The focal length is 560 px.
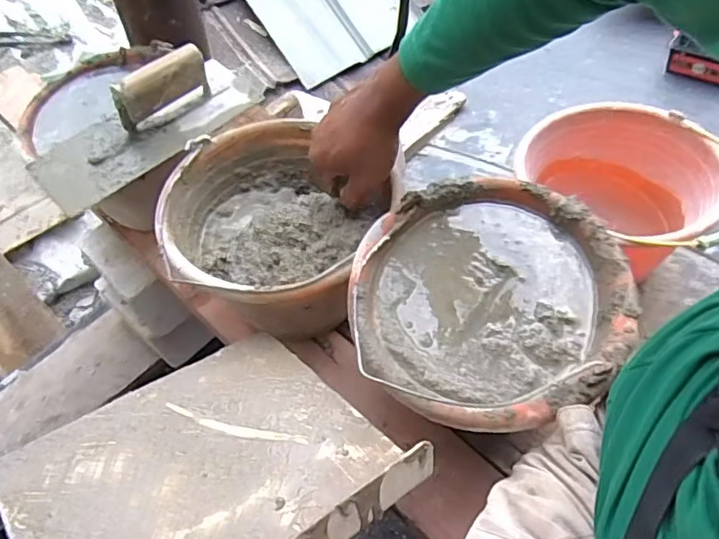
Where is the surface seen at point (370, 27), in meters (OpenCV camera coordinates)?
(0.040, -0.876, 2.018)

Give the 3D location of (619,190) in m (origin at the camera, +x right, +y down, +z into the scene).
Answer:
(0.436, -0.132, 0.936)

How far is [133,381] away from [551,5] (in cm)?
83.6

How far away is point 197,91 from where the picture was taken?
2.212 ft

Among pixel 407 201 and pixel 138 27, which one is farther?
pixel 138 27

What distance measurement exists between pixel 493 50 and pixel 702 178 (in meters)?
0.561

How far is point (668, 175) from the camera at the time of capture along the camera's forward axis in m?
0.895

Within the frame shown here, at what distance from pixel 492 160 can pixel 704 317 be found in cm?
86.3

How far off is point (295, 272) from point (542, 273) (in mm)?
241

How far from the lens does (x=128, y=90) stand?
1.936 ft

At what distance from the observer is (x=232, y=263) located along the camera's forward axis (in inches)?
23.48

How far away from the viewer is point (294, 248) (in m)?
0.564

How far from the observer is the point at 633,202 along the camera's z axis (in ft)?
3.042

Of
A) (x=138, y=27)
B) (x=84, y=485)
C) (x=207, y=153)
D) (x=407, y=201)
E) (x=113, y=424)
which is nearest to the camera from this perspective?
(x=84, y=485)

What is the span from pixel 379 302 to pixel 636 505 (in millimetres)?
267

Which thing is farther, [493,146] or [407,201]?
[493,146]

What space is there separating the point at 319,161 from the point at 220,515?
0.326 meters

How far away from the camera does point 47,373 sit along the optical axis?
98.0 cm

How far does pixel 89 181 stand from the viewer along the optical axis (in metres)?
0.609

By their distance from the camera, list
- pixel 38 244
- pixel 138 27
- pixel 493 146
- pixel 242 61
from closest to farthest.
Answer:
pixel 138 27, pixel 493 146, pixel 38 244, pixel 242 61

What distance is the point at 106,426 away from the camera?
0.445m

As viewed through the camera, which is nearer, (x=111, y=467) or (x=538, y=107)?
(x=111, y=467)

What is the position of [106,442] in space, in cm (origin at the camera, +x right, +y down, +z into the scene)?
(-19.8, 13.5, 43.1)
